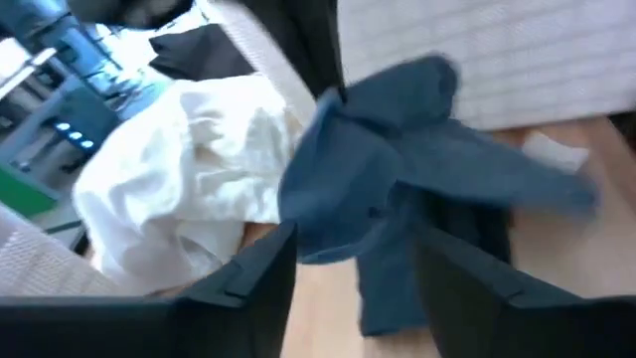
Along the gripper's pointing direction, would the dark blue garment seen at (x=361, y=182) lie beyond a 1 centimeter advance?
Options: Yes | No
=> Yes
